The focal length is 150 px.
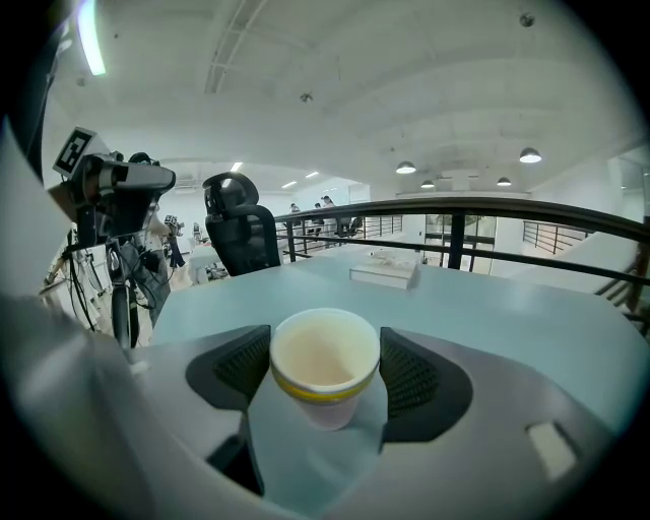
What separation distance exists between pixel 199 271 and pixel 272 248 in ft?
3.023

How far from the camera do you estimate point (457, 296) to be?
0.307 metres

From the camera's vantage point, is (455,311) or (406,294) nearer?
(455,311)

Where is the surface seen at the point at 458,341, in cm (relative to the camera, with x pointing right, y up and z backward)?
(21.5, -14.3, -18.3)

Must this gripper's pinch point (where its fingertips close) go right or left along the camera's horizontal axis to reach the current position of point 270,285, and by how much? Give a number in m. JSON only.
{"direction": "left", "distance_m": 0.167}

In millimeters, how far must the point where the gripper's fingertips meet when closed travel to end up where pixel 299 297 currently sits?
290

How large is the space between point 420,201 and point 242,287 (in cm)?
83.5

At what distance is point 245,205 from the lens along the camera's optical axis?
548 millimetres

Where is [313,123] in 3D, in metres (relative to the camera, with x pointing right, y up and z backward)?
(-0.328, 3.255, -3.127)

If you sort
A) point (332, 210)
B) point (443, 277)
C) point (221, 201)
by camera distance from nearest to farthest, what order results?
point (443, 277), point (221, 201), point (332, 210)

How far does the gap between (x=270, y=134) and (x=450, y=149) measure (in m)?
5.421

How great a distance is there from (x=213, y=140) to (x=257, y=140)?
0.890 metres

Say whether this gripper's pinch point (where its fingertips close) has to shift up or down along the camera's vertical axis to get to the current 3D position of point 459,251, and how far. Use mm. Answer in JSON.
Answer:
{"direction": "up", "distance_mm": 65}

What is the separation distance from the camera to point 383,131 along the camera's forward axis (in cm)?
364.4

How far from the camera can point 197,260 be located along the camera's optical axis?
972mm

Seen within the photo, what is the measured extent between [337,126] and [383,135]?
1.464m

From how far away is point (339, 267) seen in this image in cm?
59.4

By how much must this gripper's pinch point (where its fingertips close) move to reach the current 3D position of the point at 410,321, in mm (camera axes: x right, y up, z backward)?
(167, -75, -149)

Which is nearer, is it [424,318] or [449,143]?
[424,318]

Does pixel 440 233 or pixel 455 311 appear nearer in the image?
pixel 455 311

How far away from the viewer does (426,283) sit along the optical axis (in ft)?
1.289

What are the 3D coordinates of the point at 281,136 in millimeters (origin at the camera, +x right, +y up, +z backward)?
(-1012, 2665, -2904)

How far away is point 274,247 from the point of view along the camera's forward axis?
607mm

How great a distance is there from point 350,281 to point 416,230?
7613 mm

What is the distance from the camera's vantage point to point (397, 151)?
455.5 cm

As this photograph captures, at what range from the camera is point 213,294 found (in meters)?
0.406

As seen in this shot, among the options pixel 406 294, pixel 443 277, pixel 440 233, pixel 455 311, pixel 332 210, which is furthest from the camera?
pixel 440 233
